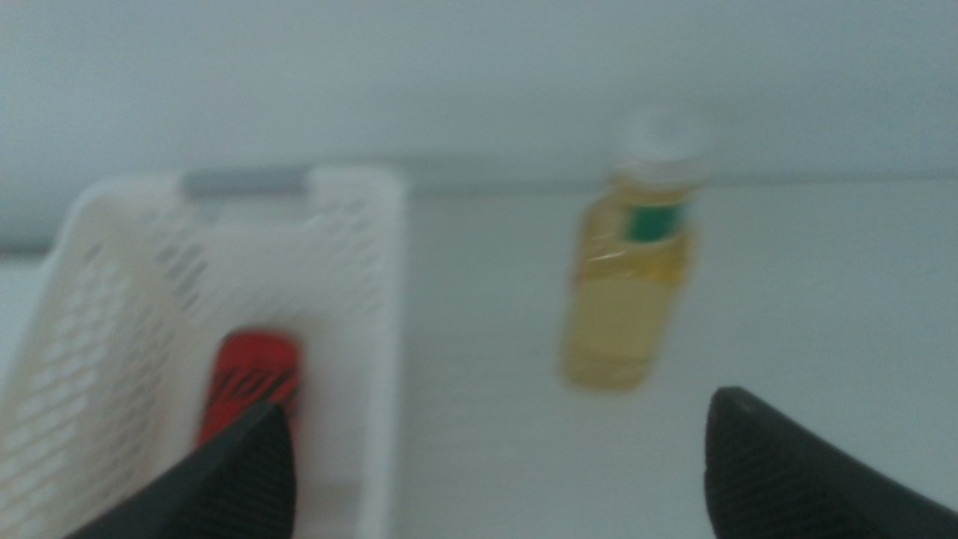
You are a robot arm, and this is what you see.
<question>Determine whether a 50 centimeters forward translation of the gripper moves the fingertips beyond the point level with the can at <252, 385>. Answer yes or no.</question>
<answer>yes</answer>
<question>Straight-line from the fingertips, is the dustbin at <359, 300> at most 80 centimeters away? Answer yes or no.</question>
<answer>yes</answer>
<question>Quick one: is the can at <252, 385> right or left of the gripper in the frame?</question>
<answer>left</answer>
<question>To bring the can at <252, 385> over to the dustbin at <359, 300>, does the robot need to move it down or up in the image?</question>
<answer>up</answer>
